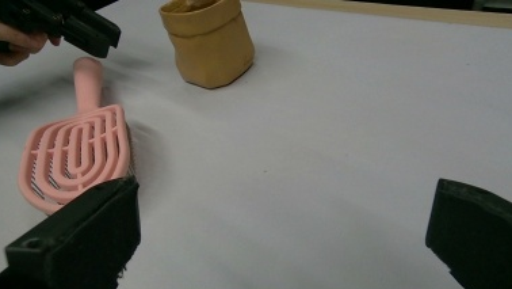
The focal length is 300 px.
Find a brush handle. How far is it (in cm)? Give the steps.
Location: (88, 68)
Endpoints: (75, 85), (100, 85)
Span in pixels = 100 - 75 = 25 px
True span ≈ 2.4 cm
Distance from the camera = focal length * true span / span in pixels = 300 * 2.4 / 25 = 28.8 cm
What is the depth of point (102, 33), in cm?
30.8
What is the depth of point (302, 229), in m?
0.179
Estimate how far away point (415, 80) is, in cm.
26.3
